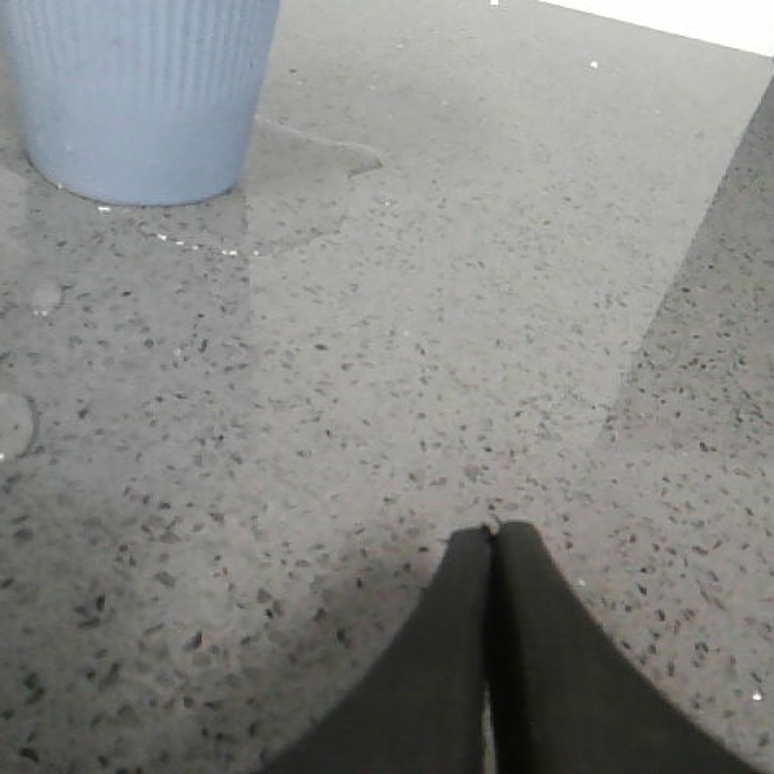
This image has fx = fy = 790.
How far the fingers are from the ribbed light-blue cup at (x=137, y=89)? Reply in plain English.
That's about 5.9 inches.
